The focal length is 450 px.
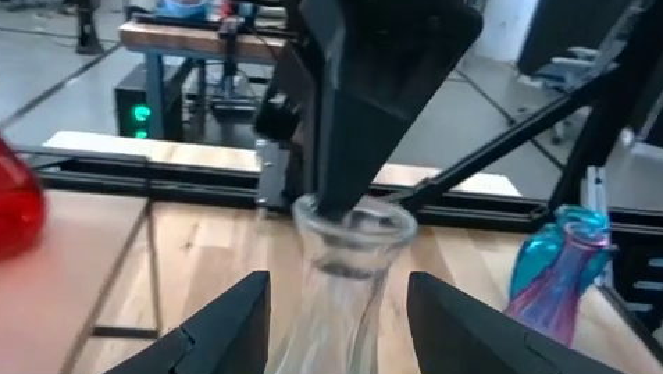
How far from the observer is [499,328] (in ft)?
0.249

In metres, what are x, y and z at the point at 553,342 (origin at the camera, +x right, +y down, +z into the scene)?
(0.035, 0.025, 0.072)

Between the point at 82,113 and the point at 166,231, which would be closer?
the point at 166,231

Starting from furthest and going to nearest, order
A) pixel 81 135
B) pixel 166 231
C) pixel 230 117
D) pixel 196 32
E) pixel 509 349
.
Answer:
pixel 230 117, pixel 196 32, pixel 81 135, pixel 166 231, pixel 509 349

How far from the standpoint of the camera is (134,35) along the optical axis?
4.764 feet

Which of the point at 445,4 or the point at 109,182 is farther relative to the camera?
the point at 109,182

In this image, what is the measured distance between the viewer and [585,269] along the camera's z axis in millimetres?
392

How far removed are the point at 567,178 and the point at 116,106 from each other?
1936 mm

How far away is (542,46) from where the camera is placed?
165.41 inches

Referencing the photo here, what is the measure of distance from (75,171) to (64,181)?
41 millimetres

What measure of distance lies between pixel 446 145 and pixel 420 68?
10.174ft

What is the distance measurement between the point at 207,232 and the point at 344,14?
1.431 feet

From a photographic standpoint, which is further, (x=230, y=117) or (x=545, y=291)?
(x=230, y=117)

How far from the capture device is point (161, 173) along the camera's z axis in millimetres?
627

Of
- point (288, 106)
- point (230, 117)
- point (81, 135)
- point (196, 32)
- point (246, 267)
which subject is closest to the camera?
point (288, 106)

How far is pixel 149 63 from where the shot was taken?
1529mm

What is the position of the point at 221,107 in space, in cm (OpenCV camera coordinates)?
(-64.4, -46.0, 262.2)

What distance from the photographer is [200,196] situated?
59.3 cm

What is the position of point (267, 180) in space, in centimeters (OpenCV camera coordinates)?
(-9.0, -0.9, 62.7)

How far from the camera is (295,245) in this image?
0.548m

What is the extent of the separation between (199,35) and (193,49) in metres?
0.048

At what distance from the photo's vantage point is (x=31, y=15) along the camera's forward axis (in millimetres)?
4705

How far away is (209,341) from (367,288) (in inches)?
3.19
